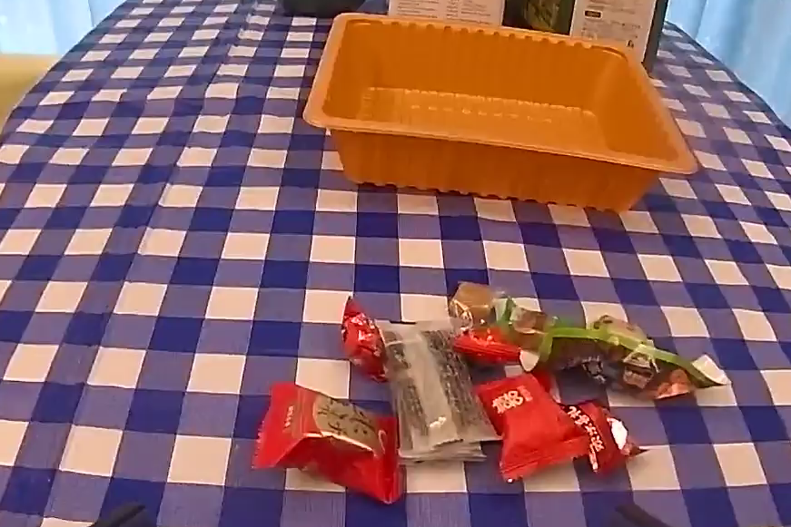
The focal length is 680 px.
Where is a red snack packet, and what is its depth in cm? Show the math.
Location: (316, 432)
Opposite edges: (263, 422), (398, 459)
Size in pixels = sqrt((398 - 263)^2 + (459 - 422)^2) = 140 px
Actual size ≈ 6.4 cm
Distance from the camera = focal length * actual size / size in pixels = 680 * 6.4 / 140 = 31.1 cm
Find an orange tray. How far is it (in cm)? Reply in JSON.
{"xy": [422, 104], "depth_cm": 57.8}
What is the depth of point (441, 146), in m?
0.443
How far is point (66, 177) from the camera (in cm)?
47.9
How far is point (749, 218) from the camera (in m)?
0.502
